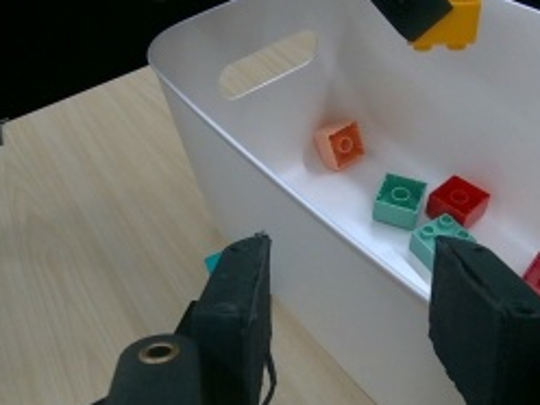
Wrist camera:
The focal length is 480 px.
After exchanging the two side halves of this picture, would the left half contain the green square plastic brick near <399, 199>? yes
Suppose the picture is rotated 270 degrees counterclockwise. Is the green square plastic brick near <399, 199> then in the bottom or top half? bottom
